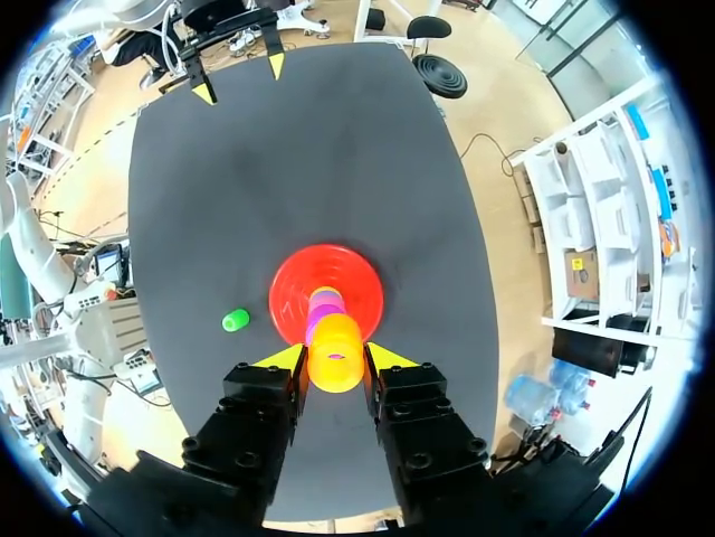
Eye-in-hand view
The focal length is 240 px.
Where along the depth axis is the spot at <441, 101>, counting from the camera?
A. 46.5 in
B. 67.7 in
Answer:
A.
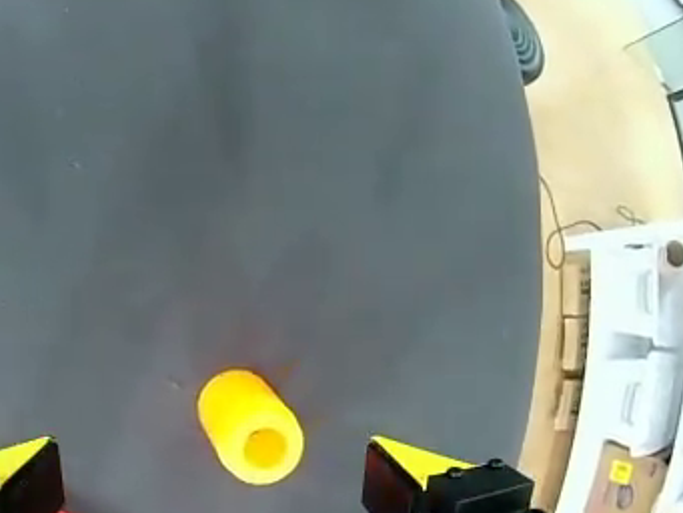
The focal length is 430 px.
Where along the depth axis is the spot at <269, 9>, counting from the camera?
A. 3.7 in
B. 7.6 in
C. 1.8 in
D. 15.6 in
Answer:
B.
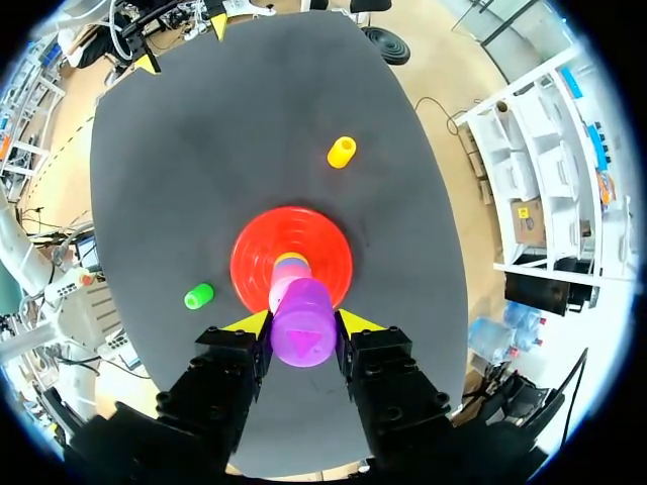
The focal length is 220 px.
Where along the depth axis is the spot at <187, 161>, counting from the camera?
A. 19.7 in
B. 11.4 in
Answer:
B.
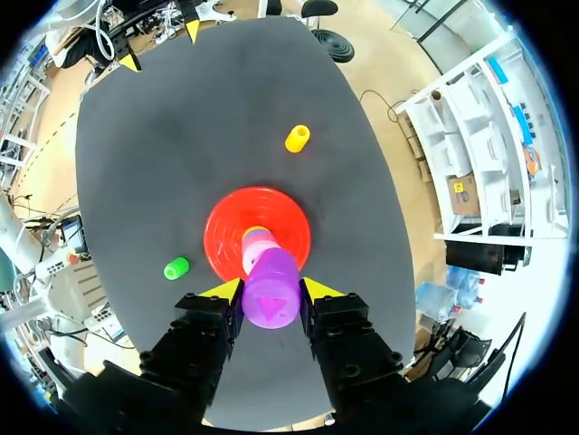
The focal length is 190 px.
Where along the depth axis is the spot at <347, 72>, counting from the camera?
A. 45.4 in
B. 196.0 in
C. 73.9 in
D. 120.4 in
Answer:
A.
